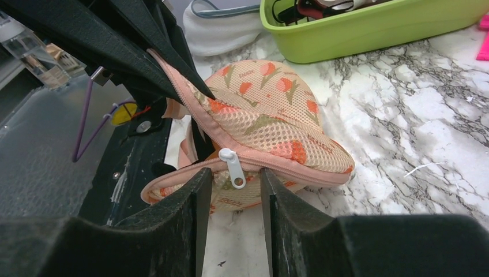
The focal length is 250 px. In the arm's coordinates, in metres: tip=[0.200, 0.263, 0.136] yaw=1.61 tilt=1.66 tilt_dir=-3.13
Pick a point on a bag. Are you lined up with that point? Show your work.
Bag: pixel (260, 120)
Spot straight below the gripper: (234, 171)
Error right in the picture ≈ 0.021 m
Error up in the picture ≈ 0.020 m
Picture right, in the arm's axes = (cos(yaw), sin(yaw)) = (cos(1.61), sin(1.61)) = (-0.039, 0.999)
Picture up, in the arm's axes = (-sin(yaw), cos(yaw)) = (-0.999, -0.039)
Move = error right × picture right + error up × picture up = 0.021 × (-0.039, 0.999) + 0.020 × (-0.999, -0.039) = (-0.021, 0.020) m
Target = tip + move = (0.200, 0.263) + (-0.021, 0.020) = (0.179, 0.283) m
Length of the move = √((-0.021)² + 0.020²) = 0.029 m
Lined up (within 0.02 m)? 0.029 ≥ 0.02, so no
